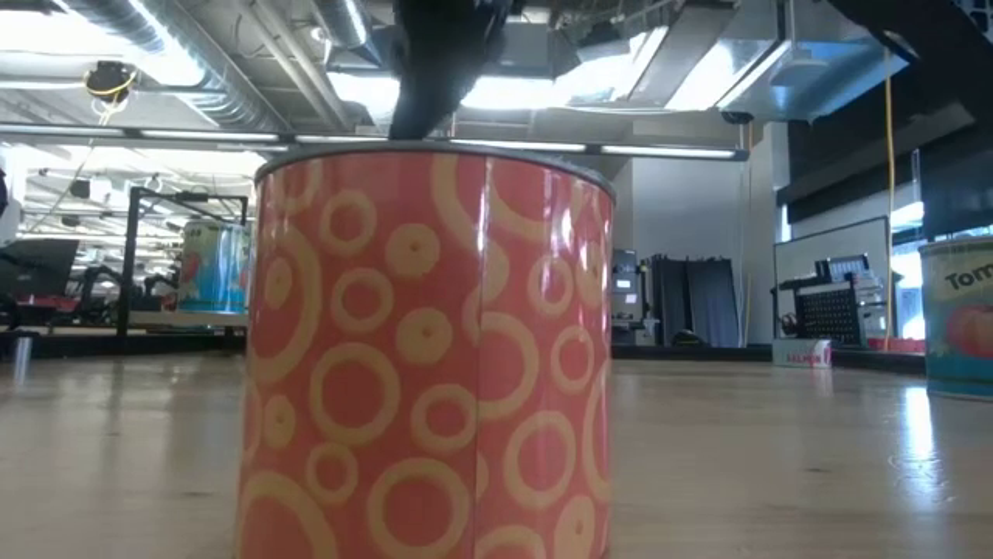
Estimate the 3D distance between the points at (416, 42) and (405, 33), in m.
0.01
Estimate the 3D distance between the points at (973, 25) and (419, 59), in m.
0.37
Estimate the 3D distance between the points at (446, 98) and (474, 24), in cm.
4.1
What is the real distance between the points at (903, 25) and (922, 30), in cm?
1.2
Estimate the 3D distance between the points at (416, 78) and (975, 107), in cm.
40.6
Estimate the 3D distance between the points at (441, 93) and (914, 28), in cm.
34.9
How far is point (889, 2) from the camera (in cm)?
36.0
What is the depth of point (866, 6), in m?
0.37
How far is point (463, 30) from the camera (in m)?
0.27
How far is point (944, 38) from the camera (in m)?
0.35
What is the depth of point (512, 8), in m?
0.25
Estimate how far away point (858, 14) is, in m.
0.38
